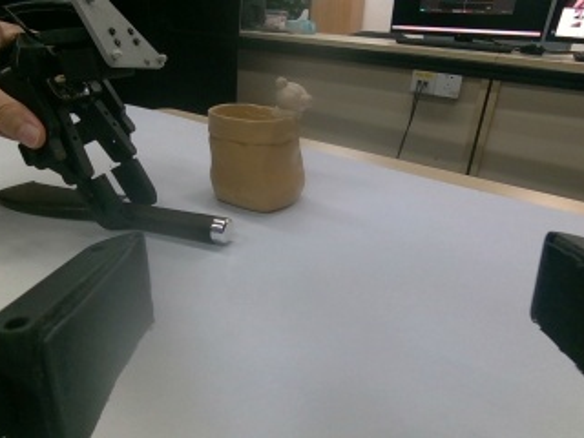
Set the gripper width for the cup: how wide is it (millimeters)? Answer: 78 mm
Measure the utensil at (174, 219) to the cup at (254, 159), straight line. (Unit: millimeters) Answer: 79 mm
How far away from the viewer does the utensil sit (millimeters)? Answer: 288 mm
